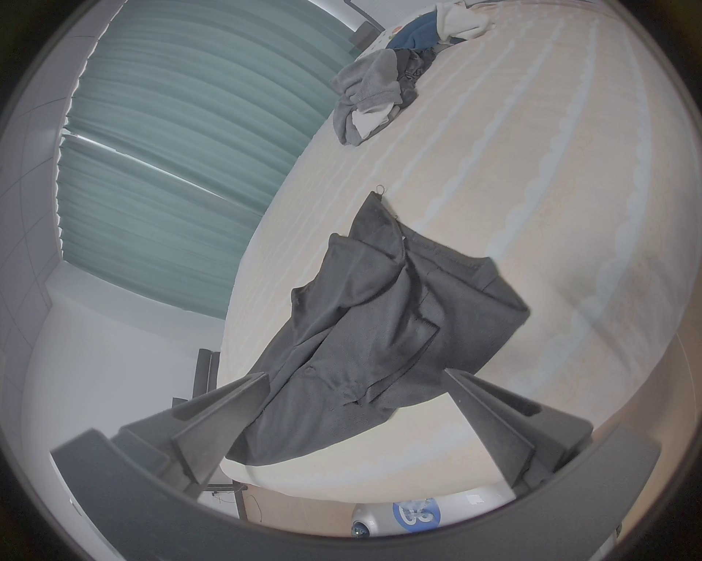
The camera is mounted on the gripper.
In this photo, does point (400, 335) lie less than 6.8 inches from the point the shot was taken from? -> Yes.
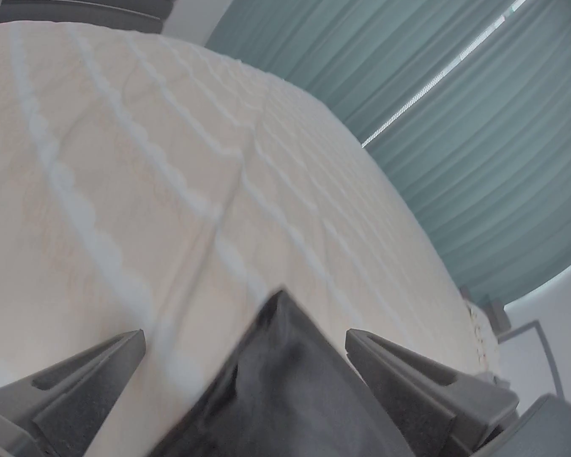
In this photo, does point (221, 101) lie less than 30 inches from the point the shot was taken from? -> Yes.
